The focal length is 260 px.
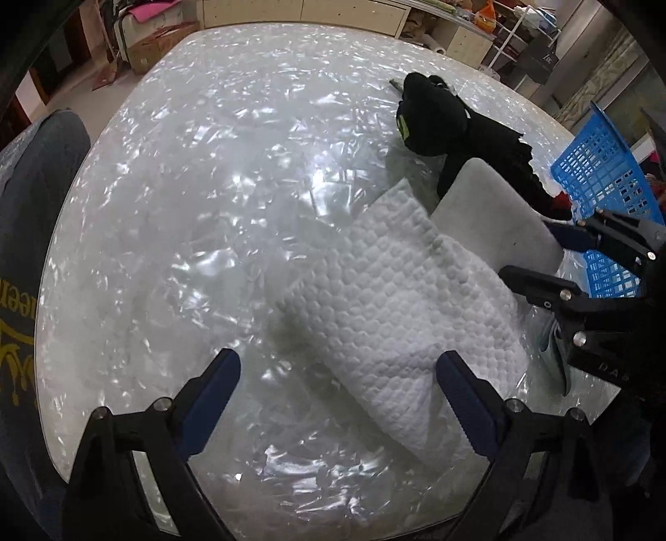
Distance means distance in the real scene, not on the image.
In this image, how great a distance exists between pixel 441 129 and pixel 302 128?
0.100 meters

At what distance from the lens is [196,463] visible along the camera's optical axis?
0.094 m

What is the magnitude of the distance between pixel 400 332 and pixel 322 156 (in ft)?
0.418

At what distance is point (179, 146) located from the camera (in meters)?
0.145

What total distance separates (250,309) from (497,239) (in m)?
0.144

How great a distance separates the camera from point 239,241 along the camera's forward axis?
13.4cm

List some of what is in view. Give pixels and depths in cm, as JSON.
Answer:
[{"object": "cloth", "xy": [400, 316], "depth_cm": 10.4}]

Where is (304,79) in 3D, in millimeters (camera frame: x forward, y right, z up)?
(189, -31, 191)

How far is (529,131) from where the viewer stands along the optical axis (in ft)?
0.862

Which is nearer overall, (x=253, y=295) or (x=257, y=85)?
(x=253, y=295)

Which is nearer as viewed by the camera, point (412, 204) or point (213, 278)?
point (412, 204)

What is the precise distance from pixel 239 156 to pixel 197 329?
0.115 meters

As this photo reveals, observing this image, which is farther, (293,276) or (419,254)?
(293,276)

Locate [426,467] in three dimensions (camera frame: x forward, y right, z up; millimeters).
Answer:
(115, 54, -113)

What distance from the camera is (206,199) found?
5.41 inches

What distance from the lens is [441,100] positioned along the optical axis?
0.120 m

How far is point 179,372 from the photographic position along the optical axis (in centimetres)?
10.8

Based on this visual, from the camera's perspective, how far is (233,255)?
13.1cm
